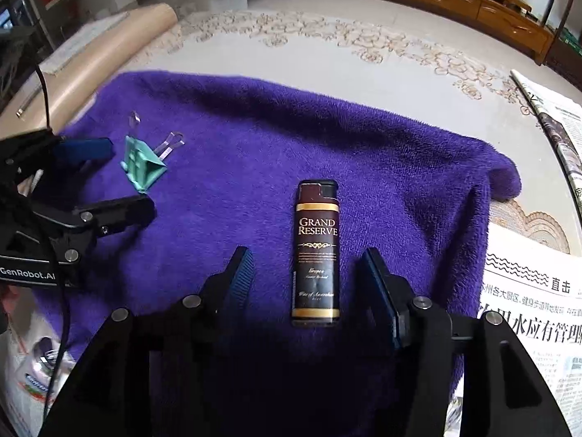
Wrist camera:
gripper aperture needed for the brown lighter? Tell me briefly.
About 22 millimeters, judging by the image.

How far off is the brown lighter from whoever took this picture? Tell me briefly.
Around 136 millimeters.

